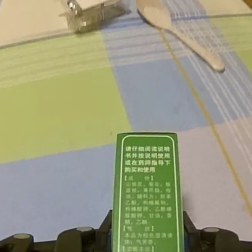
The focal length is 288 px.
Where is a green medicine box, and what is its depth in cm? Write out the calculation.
Location: (149, 210)
Opposite edges: (112, 213), (182, 213)
Apparent size = 182 - 112 = 70 px
Actual size ≈ 2.9 cm
Depth = focal length * actual size / apparent size = 288 * 2.9 / 70 = 11.9 cm
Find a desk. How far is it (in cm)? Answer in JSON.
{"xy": [31, 103], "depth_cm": 26.0}
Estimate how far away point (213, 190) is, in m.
0.219
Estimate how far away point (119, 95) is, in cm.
26.9
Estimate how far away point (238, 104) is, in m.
0.272
